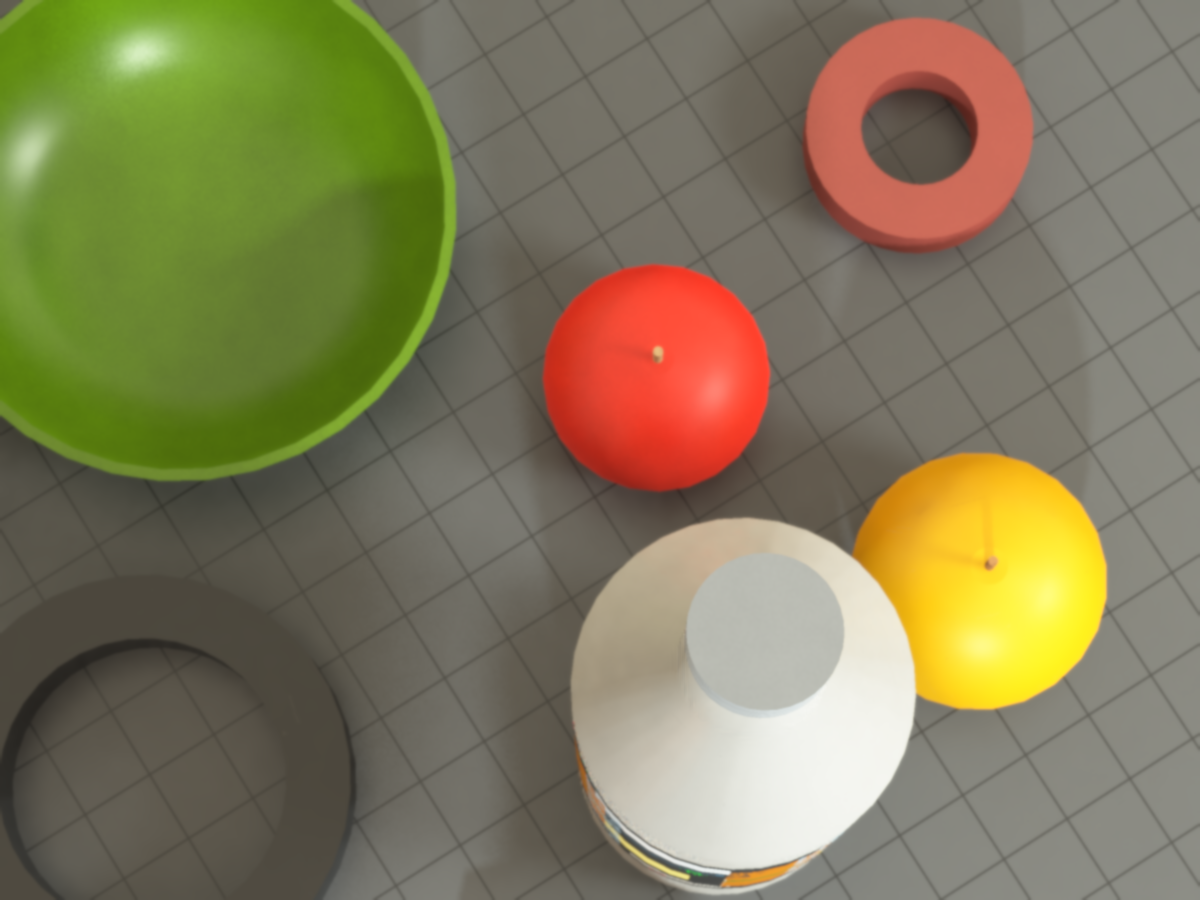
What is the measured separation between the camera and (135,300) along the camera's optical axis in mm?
1004

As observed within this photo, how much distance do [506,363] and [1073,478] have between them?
0.521 ft

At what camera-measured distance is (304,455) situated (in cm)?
100.1

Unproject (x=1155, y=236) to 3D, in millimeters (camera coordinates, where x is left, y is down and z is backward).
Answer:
(-154, -59, -1010)

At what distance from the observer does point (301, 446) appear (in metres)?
0.959

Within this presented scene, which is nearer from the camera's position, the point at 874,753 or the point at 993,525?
the point at 874,753

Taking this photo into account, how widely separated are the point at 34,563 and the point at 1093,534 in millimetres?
287

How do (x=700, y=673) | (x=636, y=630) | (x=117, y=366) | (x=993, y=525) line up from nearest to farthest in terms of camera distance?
(x=700, y=673), (x=636, y=630), (x=993, y=525), (x=117, y=366)

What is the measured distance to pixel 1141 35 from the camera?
1.019 m

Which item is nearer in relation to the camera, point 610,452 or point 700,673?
point 700,673

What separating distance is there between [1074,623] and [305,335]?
0.225 m

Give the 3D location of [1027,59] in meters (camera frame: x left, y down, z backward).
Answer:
(-0.119, -0.109, -1.018)

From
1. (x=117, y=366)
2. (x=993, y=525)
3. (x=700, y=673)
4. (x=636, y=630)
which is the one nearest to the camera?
(x=700, y=673)

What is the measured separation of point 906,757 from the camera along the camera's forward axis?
98.8cm

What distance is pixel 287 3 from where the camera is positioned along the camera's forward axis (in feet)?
3.255

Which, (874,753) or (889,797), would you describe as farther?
(889,797)

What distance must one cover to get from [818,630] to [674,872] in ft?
0.737

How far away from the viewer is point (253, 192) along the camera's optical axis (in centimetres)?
100.9

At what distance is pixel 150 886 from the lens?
3.223 feet

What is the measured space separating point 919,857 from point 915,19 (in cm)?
22.8

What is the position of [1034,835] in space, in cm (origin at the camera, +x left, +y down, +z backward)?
(-11.7, 10.4, -98.4)

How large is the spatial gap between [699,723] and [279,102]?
318mm

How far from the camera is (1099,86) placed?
101.7cm
